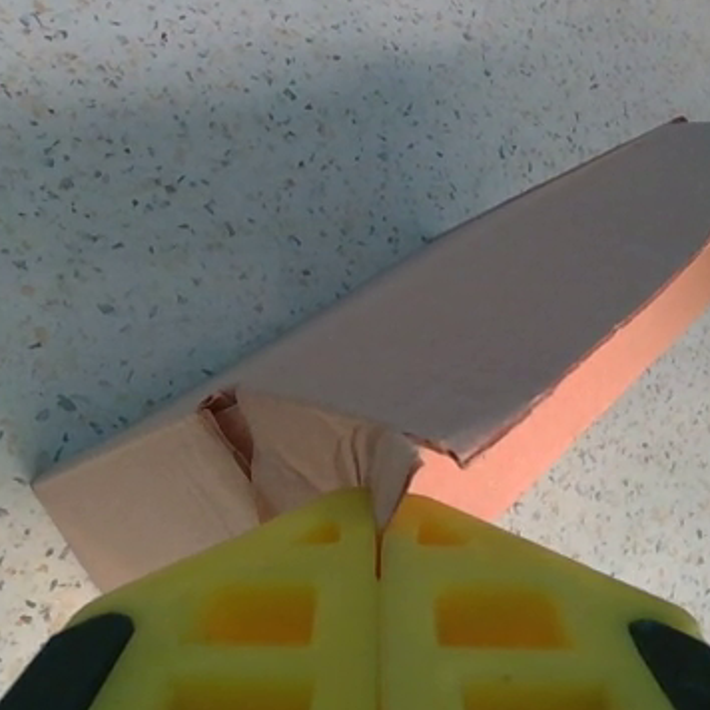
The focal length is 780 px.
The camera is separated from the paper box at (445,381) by 0.10 m.
